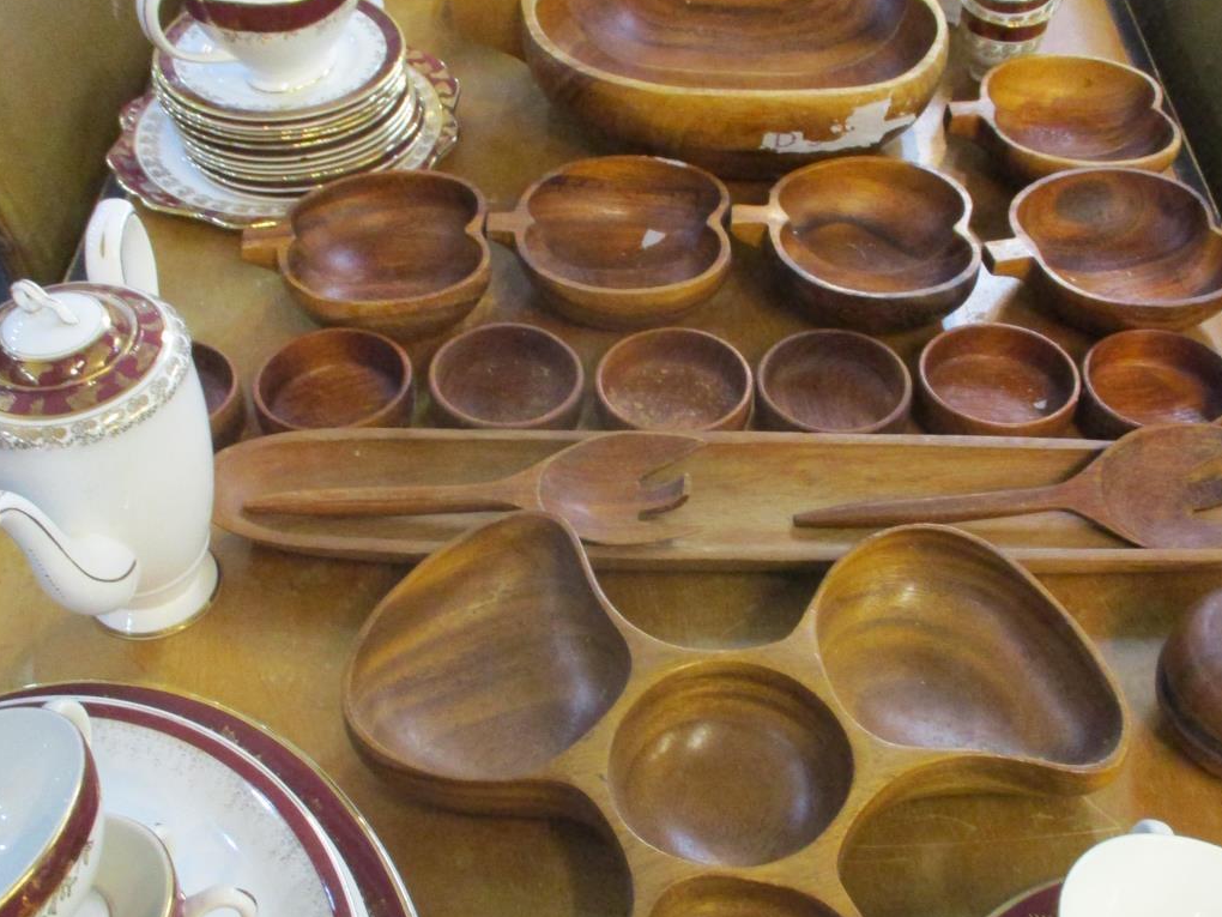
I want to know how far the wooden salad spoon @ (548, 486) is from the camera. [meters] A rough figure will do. About 0.83 m from the camera.
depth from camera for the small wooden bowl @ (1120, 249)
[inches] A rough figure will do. About 40 in.
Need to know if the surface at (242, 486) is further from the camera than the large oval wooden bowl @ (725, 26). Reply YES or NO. NO.
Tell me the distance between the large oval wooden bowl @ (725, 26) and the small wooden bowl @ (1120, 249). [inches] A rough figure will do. Approximately 15 in.
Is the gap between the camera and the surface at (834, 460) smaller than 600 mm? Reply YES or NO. NO.
